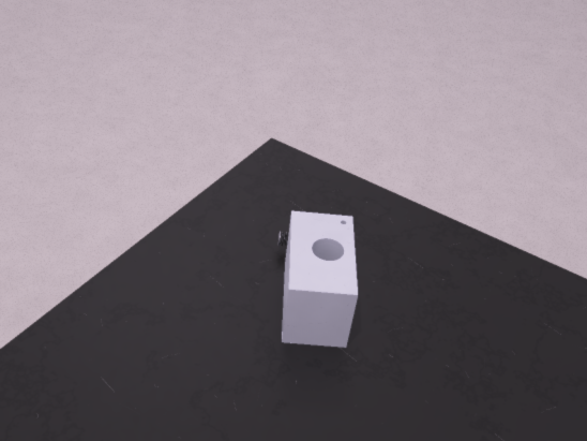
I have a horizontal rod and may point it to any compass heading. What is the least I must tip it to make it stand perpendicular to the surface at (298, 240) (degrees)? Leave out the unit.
90

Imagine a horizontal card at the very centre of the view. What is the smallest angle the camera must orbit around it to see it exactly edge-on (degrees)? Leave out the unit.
41

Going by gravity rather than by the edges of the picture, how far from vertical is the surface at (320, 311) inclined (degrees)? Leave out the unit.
0

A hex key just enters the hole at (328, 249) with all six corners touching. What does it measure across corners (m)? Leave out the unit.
0.030

